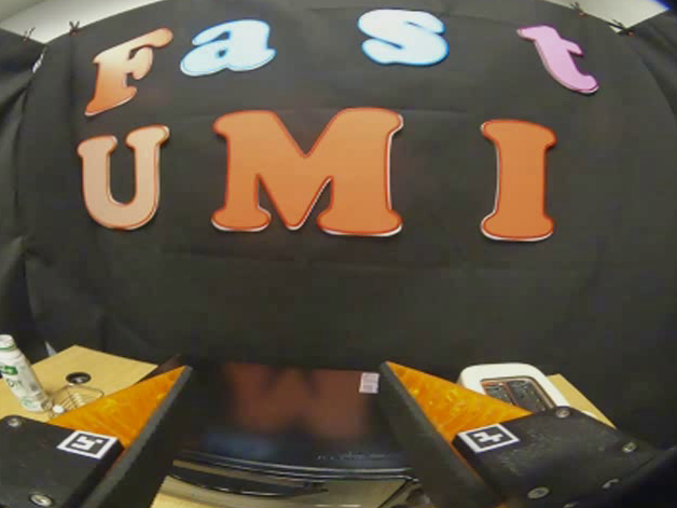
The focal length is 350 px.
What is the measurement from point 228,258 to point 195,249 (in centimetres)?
8.1

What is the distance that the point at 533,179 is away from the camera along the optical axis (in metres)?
0.631

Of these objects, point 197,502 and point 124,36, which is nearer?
point 197,502

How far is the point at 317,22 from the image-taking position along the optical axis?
2.058ft

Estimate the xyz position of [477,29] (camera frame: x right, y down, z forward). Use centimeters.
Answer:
(34.3, -57.4, 60.3)

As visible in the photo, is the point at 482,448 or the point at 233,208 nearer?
the point at 482,448

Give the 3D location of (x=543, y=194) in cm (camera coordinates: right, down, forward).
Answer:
(43.0, -13.5, 63.5)

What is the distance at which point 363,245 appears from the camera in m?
0.685

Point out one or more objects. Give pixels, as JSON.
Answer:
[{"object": "white appliance", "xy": [512, 382]}, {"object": "toaster oven", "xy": [289, 452]}, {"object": "small white bottle", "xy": [17, 373]}]

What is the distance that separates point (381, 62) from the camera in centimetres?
62.8

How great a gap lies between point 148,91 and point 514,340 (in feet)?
3.530

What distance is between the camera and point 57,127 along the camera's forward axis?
733mm

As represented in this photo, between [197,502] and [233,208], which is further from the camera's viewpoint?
[233,208]

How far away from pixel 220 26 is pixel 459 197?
71.2cm

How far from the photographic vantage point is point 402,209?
2.182ft

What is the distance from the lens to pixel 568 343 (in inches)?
26.57

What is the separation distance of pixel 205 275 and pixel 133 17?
0.887m

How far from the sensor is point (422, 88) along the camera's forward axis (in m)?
0.629
